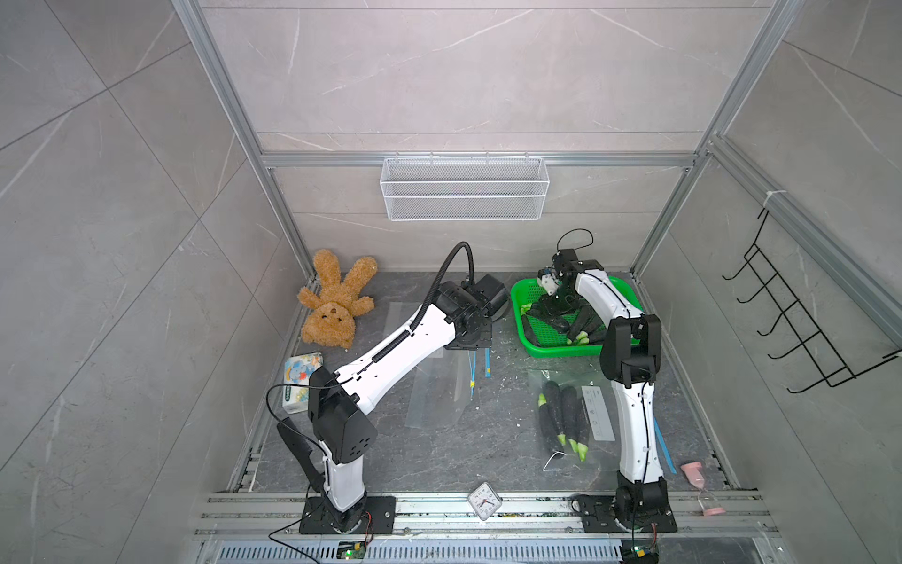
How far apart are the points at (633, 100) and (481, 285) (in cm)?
67.1
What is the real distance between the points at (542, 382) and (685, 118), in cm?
77.6
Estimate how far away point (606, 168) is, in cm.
98.0
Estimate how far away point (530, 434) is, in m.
0.870
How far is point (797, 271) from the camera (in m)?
0.692
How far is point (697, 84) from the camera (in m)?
0.818
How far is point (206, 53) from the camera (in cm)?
73.5
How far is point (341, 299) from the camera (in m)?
1.043
